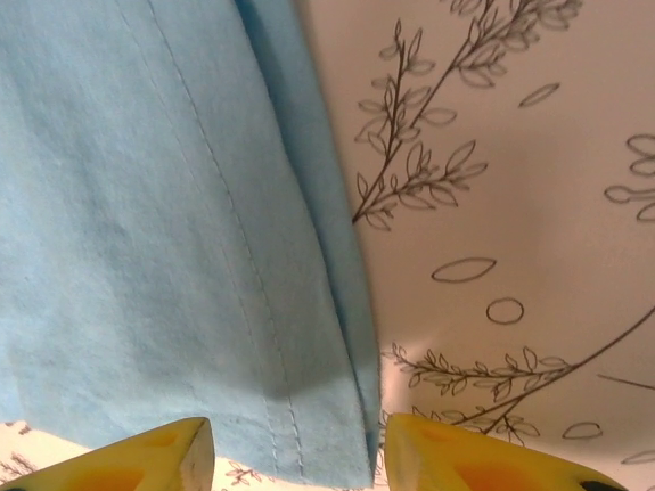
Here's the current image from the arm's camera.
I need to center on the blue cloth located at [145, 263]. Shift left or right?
Left
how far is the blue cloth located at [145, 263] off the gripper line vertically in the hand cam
2.9 centimetres up
